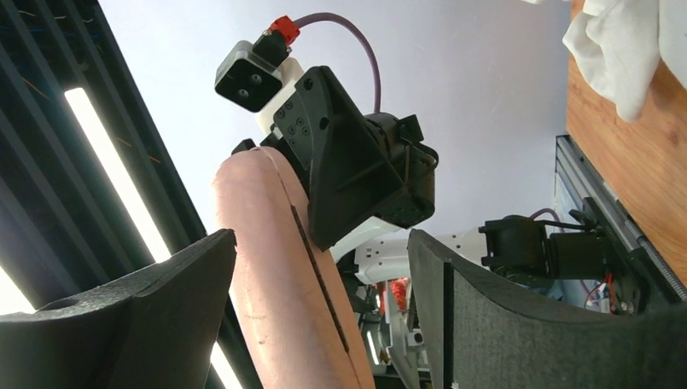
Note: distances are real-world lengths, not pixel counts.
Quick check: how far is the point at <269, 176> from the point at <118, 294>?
Taking depth into account, the point at <269, 176> and the point at <118, 294> are 0.114 metres apart.
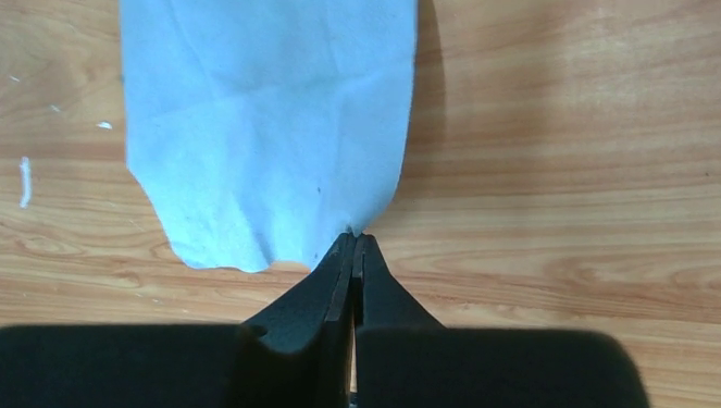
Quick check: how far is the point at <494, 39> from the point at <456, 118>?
Taking depth into account, the point at <494, 39> and the point at <456, 118> are 0.027 metres apart.
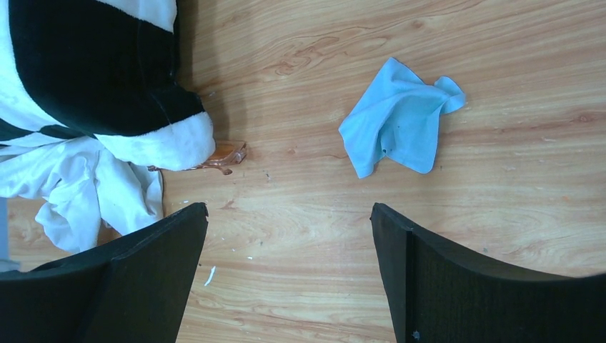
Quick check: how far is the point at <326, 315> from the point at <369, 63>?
Taking depth into account, the point at <326, 315> and the point at <369, 63> are 0.274 metres apart.
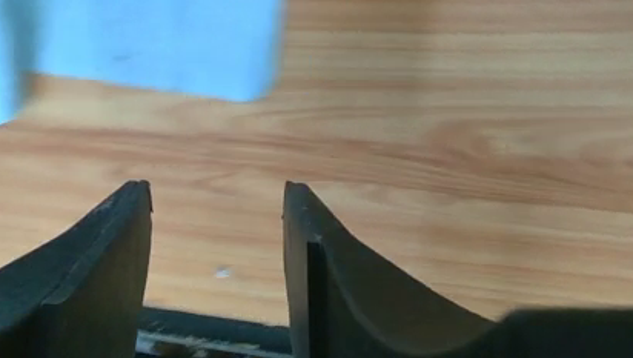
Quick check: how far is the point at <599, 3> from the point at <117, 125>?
Taking depth into account, the point at <599, 3> and the point at <117, 125> are 0.133 metres apart.
